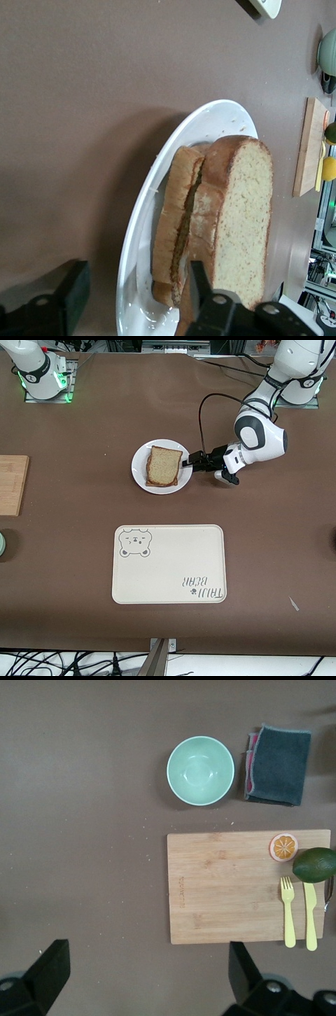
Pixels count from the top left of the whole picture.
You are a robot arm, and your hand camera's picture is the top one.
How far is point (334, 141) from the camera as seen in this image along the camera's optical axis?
0.863 meters

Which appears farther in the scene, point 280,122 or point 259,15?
point 280,122

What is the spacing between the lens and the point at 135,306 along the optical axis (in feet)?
0.555

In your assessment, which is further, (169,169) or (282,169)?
(282,169)

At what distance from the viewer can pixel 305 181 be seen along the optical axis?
0.696 metres

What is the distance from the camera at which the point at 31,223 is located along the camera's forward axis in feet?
0.416

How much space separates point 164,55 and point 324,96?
832 mm

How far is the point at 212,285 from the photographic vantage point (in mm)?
158

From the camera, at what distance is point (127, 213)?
0.597ft

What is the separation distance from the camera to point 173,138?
14.9 centimetres

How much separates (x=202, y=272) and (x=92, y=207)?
0.234 ft

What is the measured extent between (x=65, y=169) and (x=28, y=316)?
0.068 m

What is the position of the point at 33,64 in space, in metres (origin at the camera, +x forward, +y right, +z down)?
(0.117, -0.059, -0.046)

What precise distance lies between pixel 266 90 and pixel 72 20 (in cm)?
31.7

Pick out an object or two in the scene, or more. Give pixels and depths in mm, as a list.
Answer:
- top slice (242, 210): 186 mm

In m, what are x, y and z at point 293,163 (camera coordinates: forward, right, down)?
(0.607, 0.274, -0.010)

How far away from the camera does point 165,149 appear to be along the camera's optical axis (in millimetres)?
144

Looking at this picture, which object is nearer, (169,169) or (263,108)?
(169,169)
